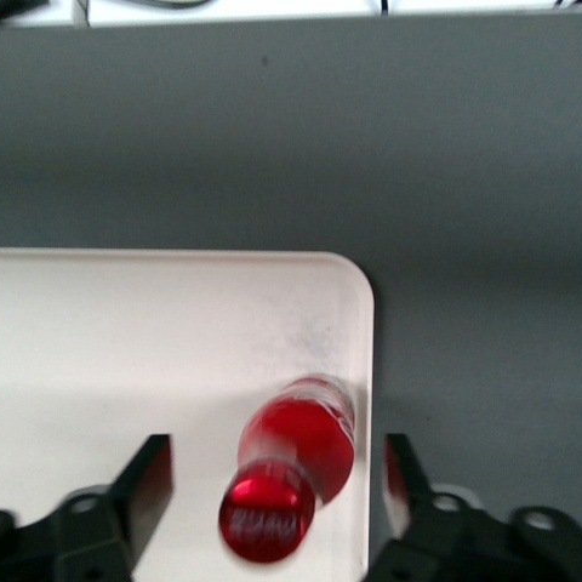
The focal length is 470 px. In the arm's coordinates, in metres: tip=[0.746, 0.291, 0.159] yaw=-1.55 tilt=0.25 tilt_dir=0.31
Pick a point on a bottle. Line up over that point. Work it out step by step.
Bottle: pixel (290, 463)
Where the gripper would land: (287, 426)
Error right in the picture ≈ 0.005 m
Error up in the picture ≈ -0.008 m
Picture right, in the arm's axes = (cos(yaw), sin(yaw)) = (cos(-1.55), sin(-1.55)) = (0.021, -1.000)
Picture up, in the arm's axes = (-sin(yaw), cos(yaw)) = (1.000, 0.021)
Move = error right · picture right + error up · picture up = 0.005 · (0.021, -1.000) + (-0.008) · (1.000, 0.021) = (-0.008, -0.005) m
Goal = tip + move = (0.746, 0.291) + (-0.008, -0.005) = (0.738, 0.286) m
Length of the move = √((-0.008)² + (-0.005)²) = 0.009 m
Already lined up (within 0.02 m)? 0.009 < 0.02, so yes
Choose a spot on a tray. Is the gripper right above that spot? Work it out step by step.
Tray: pixel (91, 365)
Where the gripper would land: (287, 426)
Error right in the picture ≈ -0.152 m
Error up in the picture ≈ 0.023 m
Picture right, in the arm's axes = (cos(yaw), sin(yaw)) = (cos(-1.55), sin(-1.55)) = (0.021, -1.000)
Picture up, in the arm's axes = (-sin(yaw), cos(yaw)) = (1.000, 0.021)
Move = error right · picture right + error up · picture up = -0.152 · (0.021, -1.000) + 0.023 · (1.000, 0.021) = (0.020, 0.152) m
Goal = tip + move = (0.746, 0.291) + (0.020, 0.152) = (0.766, 0.443) m
Length of the move = √(0.020² + 0.152²) = 0.153 m
Lined up (within 0.02 m)? 0.153 ≥ 0.02, so no
